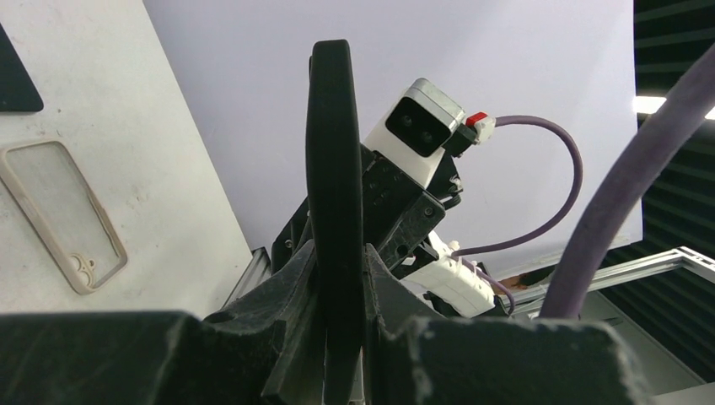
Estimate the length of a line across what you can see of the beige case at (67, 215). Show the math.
Real size ≈ 15.2 cm
Edges: (21, 144), (109, 278)
Apparent size = √((109 - 21)² + (278 - 144)²) = 160 px
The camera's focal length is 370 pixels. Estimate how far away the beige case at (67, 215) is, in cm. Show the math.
Distance from the camera = focal length · real size / apparent size = 370 · 15.2 / 160 = 35.1 cm
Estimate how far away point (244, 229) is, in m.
0.808
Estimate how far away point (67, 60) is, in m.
0.421
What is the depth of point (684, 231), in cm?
233.5
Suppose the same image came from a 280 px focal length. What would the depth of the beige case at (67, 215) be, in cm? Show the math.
Distance from the camera = focal length · real size / apparent size = 280 · 15.2 / 160 = 26.6 cm
